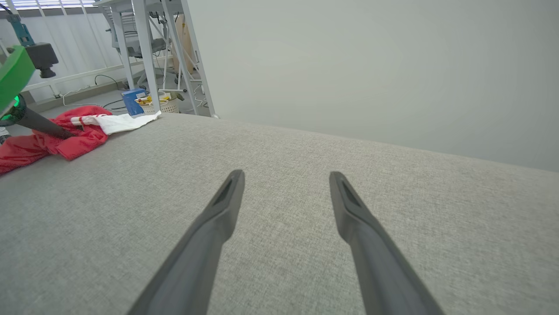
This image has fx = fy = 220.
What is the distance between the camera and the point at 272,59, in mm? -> 545 mm or so.
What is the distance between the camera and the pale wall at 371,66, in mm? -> 435 mm or so.
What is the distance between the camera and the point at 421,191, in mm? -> 187 mm or so.
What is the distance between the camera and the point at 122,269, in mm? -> 145 mm or so.
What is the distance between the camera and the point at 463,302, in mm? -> 110 mm or so.
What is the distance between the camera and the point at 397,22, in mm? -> 377 mm or so.
